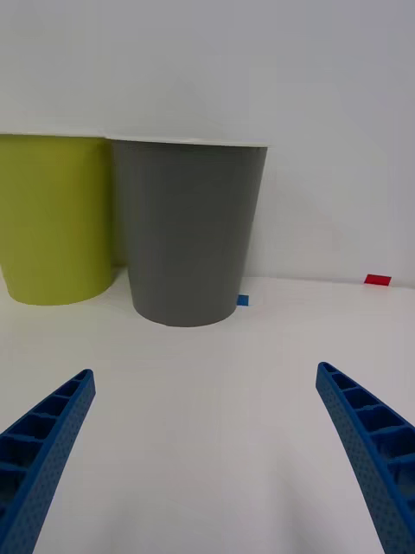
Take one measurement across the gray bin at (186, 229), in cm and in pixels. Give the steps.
Actual size ~ 16.0 cm
Edge pixels: (123, 231), (248, 238)
Apparent size = sqrt((248 - 123)**2 + (238 - 231)**2) = 125 px
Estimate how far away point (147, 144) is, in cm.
34.5
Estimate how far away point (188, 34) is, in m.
0.48
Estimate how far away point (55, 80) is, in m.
0.52
